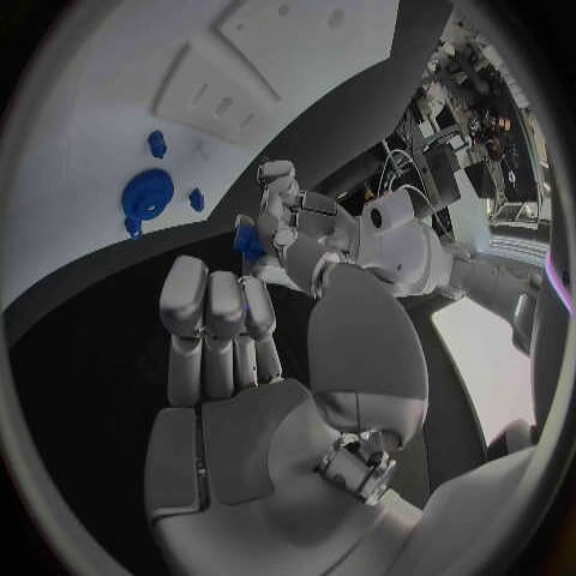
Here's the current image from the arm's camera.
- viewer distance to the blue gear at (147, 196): 122 millimeters
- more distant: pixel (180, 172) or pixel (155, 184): pixel (180, 172)
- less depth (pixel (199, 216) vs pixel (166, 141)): pixel (166, 141)
